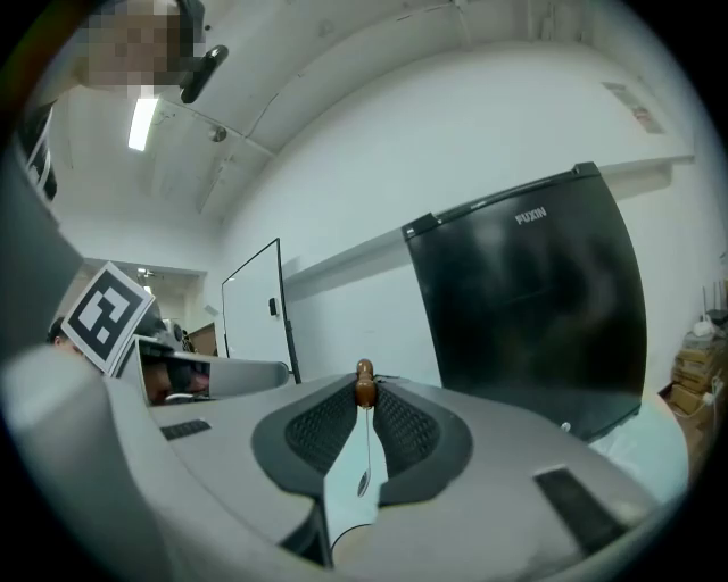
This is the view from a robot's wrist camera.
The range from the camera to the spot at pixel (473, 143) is 0.630 m.
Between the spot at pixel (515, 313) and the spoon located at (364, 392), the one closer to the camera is the spoon located at (364, 392).
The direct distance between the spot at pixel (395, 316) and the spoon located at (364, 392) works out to 0.891 m.
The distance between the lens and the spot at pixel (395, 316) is 0.961 m.
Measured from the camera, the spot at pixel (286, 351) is 0.966 m away.
